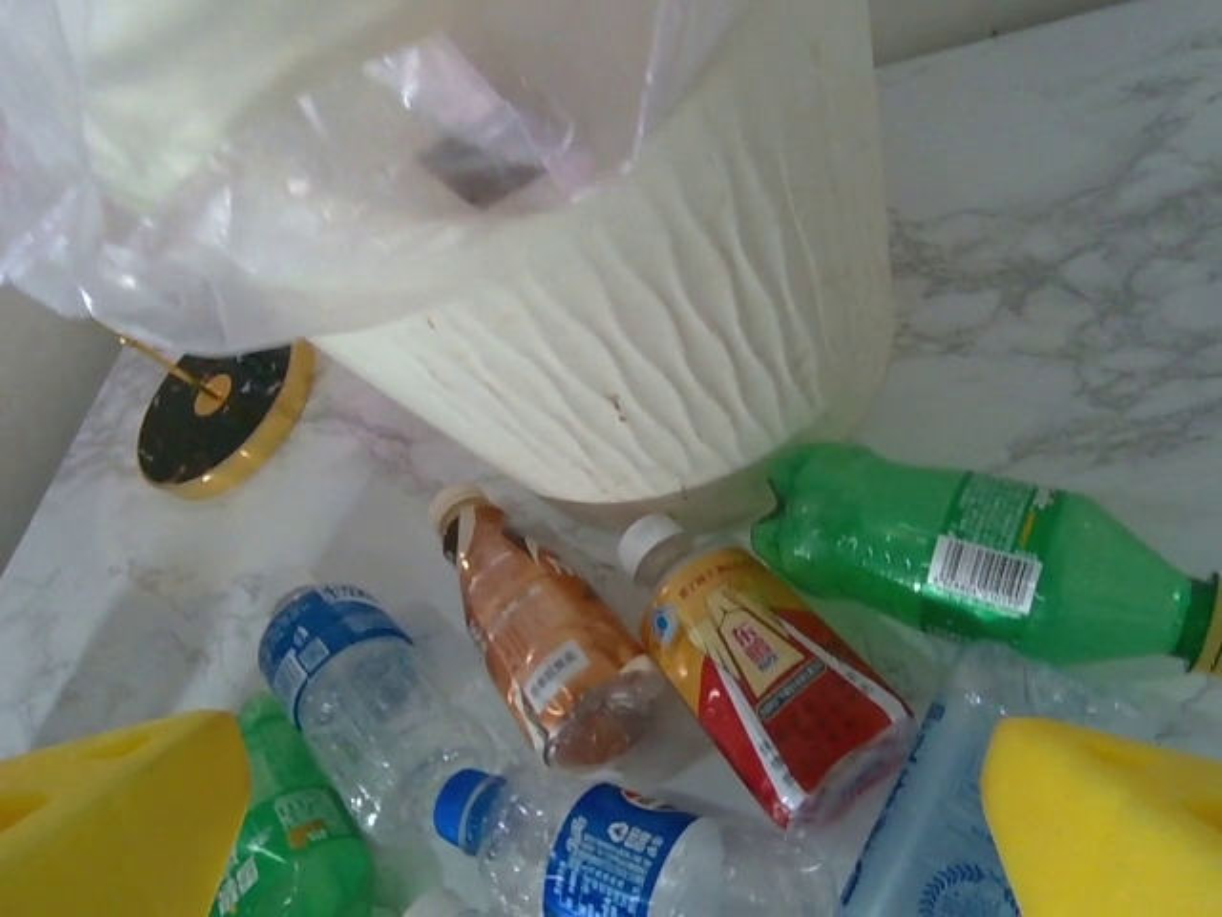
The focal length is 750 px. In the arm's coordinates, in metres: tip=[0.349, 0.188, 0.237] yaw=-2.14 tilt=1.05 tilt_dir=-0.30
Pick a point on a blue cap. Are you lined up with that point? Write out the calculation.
Blue cap: at (468, 793)
Spot straight below the gripper: (853, 860)
Offset right in the picture ≈ -0.151 m
Offset up in the picture ≈ 0.029 m
Picture right, in the arm's axes = (cos(yaw), sin(yaw)) = (cos(-2.14), sin(-2.14)) = (-0.539, -0.842)
Picture up, in the arm's axes = (-sin(yaw), cos(yaw)) = (0.842, -0.539)
Move = offset right × picture right + offset up × picture up = -0.151 × (-0.539, -0.842) + 0.029 × (0.842, -0.539) = (0.106, 0.112) m
New position = tip + move = (0.349, 0.188) + (0.106, 0.112) = (0.455, 0.300) m
Length of the move = √(0.106² + 0.112²) = 0.154 m
Lined up (within 0.02 m)? 0.154 ≥ 0.02, so no
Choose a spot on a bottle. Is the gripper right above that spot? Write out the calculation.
Bottle: at (969, 554)
Spot straight below the gripper: (853, 860)
Offset right in the picture ≈ 0.051 m
Offset up in the picture ≈ 0.085 m
Picture right, in the arm's axes = (cos(yaw), sin(yaw)) = (cos(-2.14), sin(-2.14)) = (-0.539, -0.842)
Picture up, in the arm's axes = (-sin(yaw), cos(yaw)) = (0.842, -0.539)
Move = offset right × picture right + offset up × picture up = 0.051 × (-0.539, -0.842) + 0.085 × (0.842, -0.539) = (0.044, -0.089) m
New position = tip + move = (0.349, 0.188) + (0.044, -0.089) = (0.393, 0.099) m
Length of the move = √(0.044² + (-0.089)²) = 0.099 m
Lined up (within 0.02 m)? 0.099 ≥ 0.02, so no
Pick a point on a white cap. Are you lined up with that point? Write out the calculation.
White cap: at (646, 533)
Spot straight below the gripper: (853, 860)
Offset right in the picture ≈ -0.066 m
Offset up in the picture ≈ 0.124 m
Picture right, in the arm's axes = (cos(yaw), sin(yaw)) = (cos(-2.14), sin(-2.14)) = (-0.539, -0.842)
Picture up, in the arm's axes = (-sin(yaw), cos(yaw)) = (0.842, -0.539)
Move = offset right × picture right + offset up × picture up = -0.066 × (-0.539, -0.842) + 0.124 × (0.842, -0.539) = (0.140, -0.011) m
New position = tip + move = (0.349, 0.188) + (0.140, -0.011) = (0.489, 0.177) m
Length of the move = √(0.140² + (-0.011)²) = 0.140 m
Lined up (within 0.02 m)? 0.140 ≥ 0.02, so no
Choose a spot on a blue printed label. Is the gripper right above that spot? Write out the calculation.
Blue printed label: at (617, 839)
Spot straight below the gripper: (853, 860)
Offset right in the picture ≈ -0.075 m
Offset up in the picture ≈ 0.008 m
Picture right, in the arm's axes = (cos(yaw), sin(yaw)) = (cos(-2.14), sin(-2.14)) = (-0.539, -0.842)
Picture up, in the arm's axes = (-sin(yaw), cos(yaw)) = (0.842, -0.539)
Move = offset right × picture right + offset up × picture up = -0.075 × (-0.539, -0.842) + 0.008 × (0.842, -0.539) = (0.047, 0.059) m
New position = tip + move = (0.349, 0.188) + (0.047, 0.059) = (0.396, 0.247) m
Length of the move = √(0.047² + 0.059²) = 0.075 m
Lined up (within 0.02 m)? 0.075 ≥ 0.02, so no
